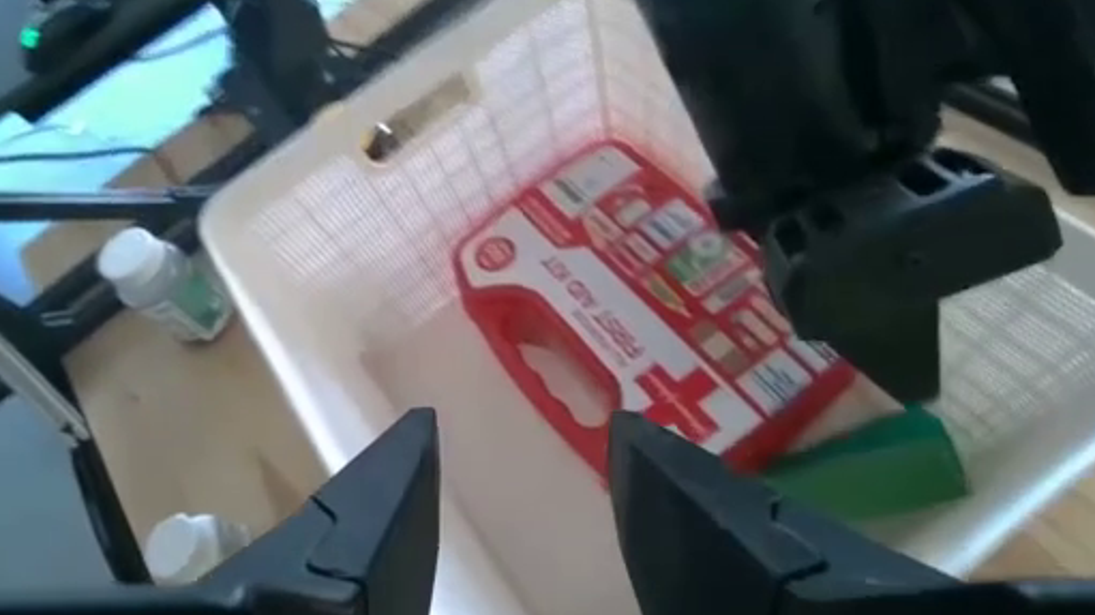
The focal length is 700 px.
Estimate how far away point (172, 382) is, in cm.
63.5
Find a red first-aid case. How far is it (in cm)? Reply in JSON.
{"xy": [605, 275], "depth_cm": 46.0}
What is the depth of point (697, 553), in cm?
7.3
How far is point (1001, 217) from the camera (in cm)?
16.9
